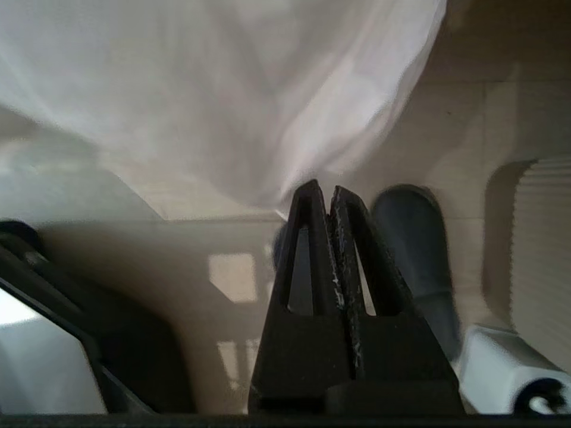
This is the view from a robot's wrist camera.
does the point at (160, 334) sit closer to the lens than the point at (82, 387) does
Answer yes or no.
No.
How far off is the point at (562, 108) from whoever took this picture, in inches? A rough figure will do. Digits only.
24
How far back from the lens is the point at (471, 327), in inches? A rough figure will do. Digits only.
25
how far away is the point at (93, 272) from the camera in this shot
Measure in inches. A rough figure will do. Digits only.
26
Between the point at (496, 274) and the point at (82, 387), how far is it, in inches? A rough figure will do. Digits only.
22
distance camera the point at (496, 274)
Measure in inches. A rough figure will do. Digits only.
23
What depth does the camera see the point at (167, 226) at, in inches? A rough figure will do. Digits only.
25
